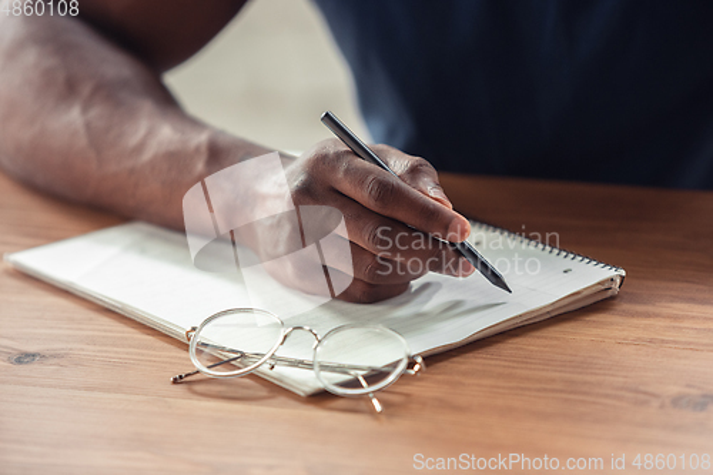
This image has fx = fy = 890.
(1) Which is farther away in this picture, the glasses frame near (297,361) or the pen near (380,163)?
Solution: pen
(2) Camera-to-glasses lens near (360,360) range in cm? Just the number.
Solution: 46.5
(3) Which one is more distant from the lens: the surface at (317,163) or the eyeglasses near (328,363)?
Solution: surface at (317,163)
(4) Depth estimate for the spiral notebook near (419,313), please. Answer in cm. Just the number.
Solution: 51.7
(5) What's the depth to the surface at (342,250) in cm? Just the number.
Solution: 53.6
